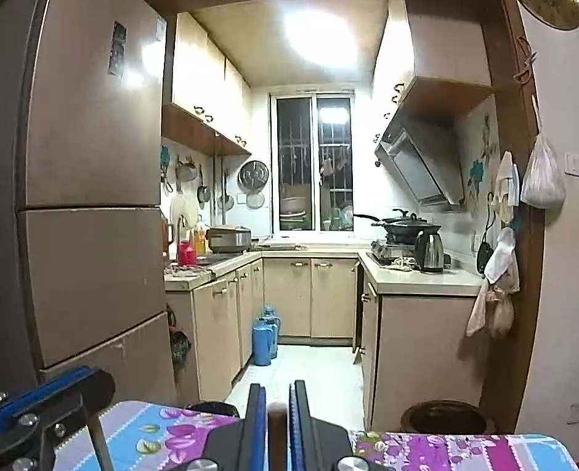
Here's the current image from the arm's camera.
(1) From this vantage point, how far off is the point at 148,327, in meters? Roughly is fine.
Solution: Roughly 1.1 m.
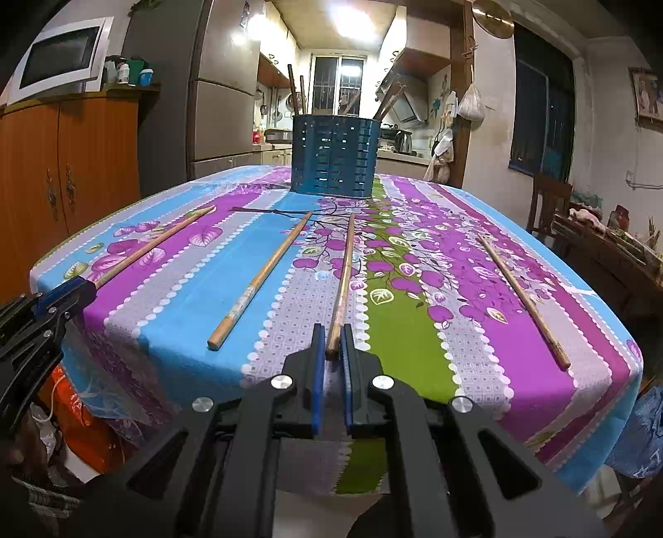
(2) From this vantage point, how far off is the point at 309,147, in meters? Roughly is fine.
Solution: Roughly 0.4 m.
